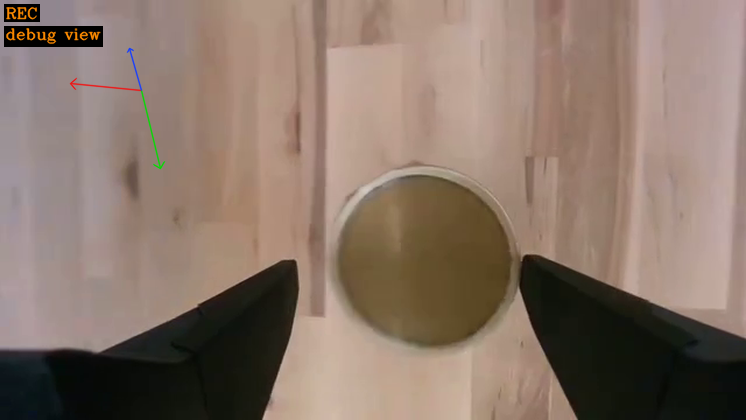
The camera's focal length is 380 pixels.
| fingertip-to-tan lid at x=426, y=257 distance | 0.4 in |
